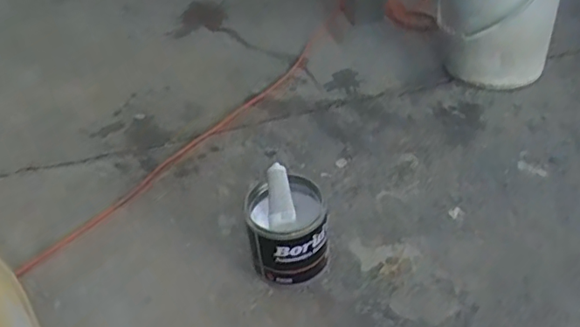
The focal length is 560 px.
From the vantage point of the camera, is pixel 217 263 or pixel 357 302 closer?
pixel 357 302

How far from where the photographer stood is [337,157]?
135.8 cm

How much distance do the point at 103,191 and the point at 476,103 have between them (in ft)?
3.102

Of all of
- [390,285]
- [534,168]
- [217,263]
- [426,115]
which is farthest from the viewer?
[426,115]

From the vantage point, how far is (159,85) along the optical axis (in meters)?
1.720

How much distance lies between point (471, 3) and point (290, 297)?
0.857m

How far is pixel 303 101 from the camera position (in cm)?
156.6

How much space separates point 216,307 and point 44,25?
1.411 metres

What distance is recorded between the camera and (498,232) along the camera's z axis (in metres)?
1.131

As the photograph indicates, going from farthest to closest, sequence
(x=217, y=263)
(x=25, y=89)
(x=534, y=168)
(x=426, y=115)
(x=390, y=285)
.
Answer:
(x=25, y=89), (x=426, y=115), (x=534, y=168), (x=217, y=263), (x=390, y=285)

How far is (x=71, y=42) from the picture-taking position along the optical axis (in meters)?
1.917

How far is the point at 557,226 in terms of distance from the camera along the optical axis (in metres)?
1.083

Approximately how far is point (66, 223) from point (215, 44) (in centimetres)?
87.0

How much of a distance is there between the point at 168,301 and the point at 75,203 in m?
0.400

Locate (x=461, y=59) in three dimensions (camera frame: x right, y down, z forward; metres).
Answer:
(0.479, -0.291, 1.568)

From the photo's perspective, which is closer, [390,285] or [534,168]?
[390,285]

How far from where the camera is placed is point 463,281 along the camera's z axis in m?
1.038

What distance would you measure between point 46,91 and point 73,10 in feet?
1.386

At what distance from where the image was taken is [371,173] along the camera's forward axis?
1.301 meters

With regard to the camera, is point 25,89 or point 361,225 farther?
point 25,89

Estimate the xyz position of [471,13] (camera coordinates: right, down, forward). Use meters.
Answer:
(0.459, -0.379, 1.423)

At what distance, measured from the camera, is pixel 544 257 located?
106.4 centimetres

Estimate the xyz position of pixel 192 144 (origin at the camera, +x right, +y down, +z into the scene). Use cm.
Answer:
(-24.7, -4.8, 142.4)
